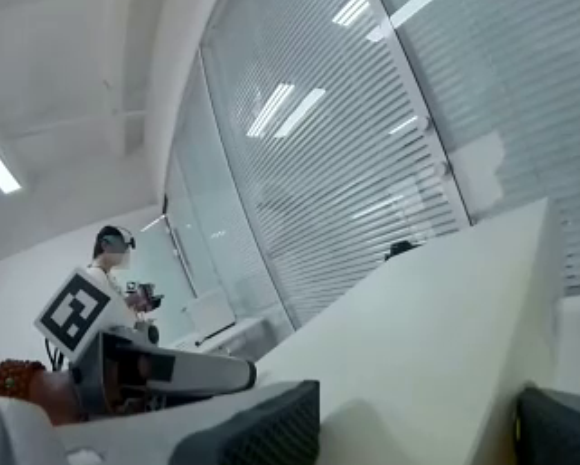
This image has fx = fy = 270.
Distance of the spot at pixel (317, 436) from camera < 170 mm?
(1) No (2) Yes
2
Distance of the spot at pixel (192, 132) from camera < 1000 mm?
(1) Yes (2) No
2
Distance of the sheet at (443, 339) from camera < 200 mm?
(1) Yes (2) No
1
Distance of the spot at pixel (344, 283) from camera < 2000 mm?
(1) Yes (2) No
1
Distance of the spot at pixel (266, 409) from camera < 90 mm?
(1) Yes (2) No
1
